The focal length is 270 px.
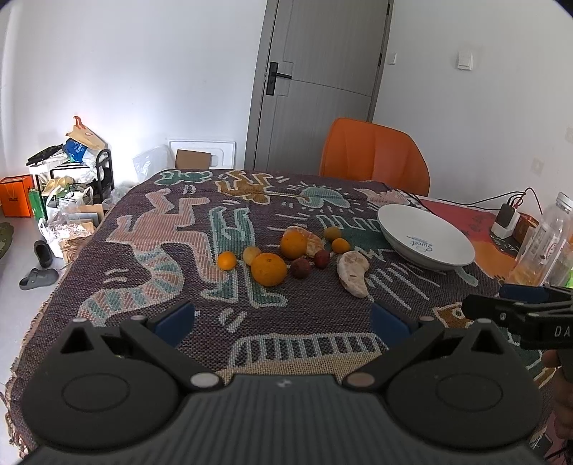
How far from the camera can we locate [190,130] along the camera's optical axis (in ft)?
5.38

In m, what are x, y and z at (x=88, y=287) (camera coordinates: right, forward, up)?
(-0.236, 0.257, -0.058)

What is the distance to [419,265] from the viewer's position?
0.40 m

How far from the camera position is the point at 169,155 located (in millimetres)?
1602

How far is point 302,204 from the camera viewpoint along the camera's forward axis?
532 millimetres

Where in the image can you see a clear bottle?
[548, 243]

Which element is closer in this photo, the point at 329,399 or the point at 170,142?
the point at 329,399

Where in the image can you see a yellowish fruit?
[251, 255]

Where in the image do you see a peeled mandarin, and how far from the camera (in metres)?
(314,243), 0.392 metres

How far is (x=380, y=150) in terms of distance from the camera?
965 mm

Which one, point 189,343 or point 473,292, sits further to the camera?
point 473,292

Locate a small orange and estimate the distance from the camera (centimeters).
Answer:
[226, 260], 32.7 centimeters

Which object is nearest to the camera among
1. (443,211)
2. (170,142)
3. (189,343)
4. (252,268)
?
(189,343)

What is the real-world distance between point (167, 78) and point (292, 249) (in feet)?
5.54

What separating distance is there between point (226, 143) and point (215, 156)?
11.9cm

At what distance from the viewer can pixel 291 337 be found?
0.856 feet

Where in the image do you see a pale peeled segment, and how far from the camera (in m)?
(353, 274), 0.342 m

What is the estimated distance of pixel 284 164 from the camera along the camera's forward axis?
6.191 ft

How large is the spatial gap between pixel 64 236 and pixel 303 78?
171.0 centimetres

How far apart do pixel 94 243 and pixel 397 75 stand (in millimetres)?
1866

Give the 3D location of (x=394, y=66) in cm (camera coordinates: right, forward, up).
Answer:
(76.1, 143.2, 118.5)

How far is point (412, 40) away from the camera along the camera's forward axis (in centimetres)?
119.3
